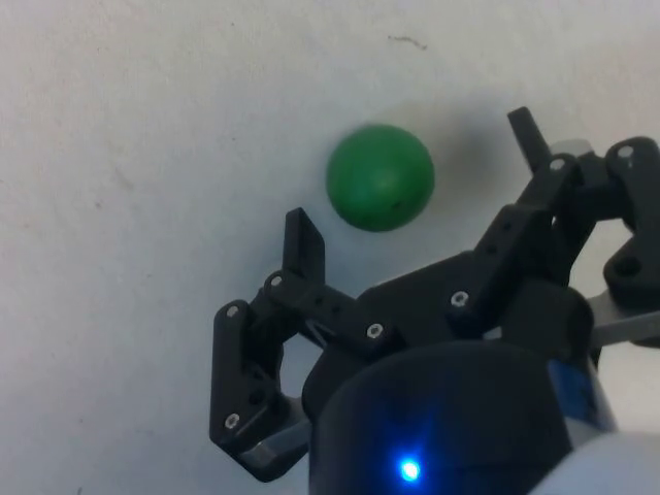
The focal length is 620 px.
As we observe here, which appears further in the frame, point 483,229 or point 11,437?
point 11,437

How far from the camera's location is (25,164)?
0.853 feet

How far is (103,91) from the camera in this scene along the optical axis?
245 mm

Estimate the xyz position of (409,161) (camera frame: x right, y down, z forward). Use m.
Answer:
(0.030, -0.037, 0.239)

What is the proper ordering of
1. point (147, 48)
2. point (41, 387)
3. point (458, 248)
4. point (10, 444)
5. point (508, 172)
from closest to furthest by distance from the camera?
point (147, 48) < point (508, 172) < point (458, 248) < point (41, 387) < point (10, 444)

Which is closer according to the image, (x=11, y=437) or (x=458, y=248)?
(x=458, y=248)

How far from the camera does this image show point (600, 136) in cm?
27.8

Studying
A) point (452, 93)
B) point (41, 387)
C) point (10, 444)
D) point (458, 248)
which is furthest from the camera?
point (10, 444)

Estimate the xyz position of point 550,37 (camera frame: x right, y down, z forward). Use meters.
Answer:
(0.086, -0.087, 0.249)

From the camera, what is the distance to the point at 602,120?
0.273 metres

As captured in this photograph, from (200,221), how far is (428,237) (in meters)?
0.108

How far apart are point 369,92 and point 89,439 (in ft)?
0.859

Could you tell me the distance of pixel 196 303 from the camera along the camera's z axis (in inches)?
12.39

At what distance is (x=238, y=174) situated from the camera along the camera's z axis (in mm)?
272

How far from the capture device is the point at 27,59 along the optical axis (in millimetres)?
235

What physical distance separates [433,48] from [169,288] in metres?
0.165

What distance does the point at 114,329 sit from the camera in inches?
12.59

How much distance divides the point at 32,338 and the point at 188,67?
0.546 ft

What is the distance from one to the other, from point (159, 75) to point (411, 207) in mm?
110

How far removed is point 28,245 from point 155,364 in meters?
0.093

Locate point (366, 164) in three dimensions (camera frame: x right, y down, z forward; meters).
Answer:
(0.013, -0.036, 0.238)

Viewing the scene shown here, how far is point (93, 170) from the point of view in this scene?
264 millimetres
